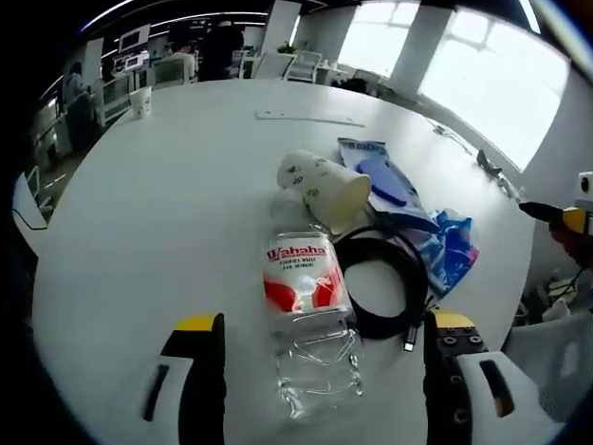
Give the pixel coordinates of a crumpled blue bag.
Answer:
[446,243]

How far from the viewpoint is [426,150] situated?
498 millimetres

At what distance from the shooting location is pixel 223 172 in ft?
0.820

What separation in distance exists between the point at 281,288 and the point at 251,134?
1.016ft

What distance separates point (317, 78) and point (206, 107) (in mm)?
3069

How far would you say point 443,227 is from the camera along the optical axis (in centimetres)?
22.6

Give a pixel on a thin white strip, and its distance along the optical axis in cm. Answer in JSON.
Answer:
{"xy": [308, 118], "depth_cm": 44.0}

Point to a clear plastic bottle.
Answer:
[304, 281]

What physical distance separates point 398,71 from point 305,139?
306.8cm

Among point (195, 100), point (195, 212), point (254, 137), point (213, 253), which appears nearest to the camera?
point (213, 253)

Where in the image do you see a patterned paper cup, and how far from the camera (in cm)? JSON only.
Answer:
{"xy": [323, 189], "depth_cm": 17.8}

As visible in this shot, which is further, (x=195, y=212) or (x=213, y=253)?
(x=195, y=212)

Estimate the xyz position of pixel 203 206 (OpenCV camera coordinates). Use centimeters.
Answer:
(-10.3, -1.8, 20.5)

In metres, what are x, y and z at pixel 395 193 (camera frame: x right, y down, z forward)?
(0.141, -0.043, 0.261)

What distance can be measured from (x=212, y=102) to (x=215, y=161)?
33.4cm

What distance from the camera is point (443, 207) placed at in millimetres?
296

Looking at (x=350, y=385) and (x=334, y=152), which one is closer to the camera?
(x=350, y=385)

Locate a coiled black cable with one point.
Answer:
(379, 286)

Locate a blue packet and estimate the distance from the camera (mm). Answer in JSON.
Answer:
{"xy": [379, 176], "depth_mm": 282}

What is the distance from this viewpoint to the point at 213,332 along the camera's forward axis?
0.085 m

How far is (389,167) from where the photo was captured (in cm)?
32.1

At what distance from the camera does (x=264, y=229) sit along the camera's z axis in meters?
0.199

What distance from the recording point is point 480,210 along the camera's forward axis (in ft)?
1.120
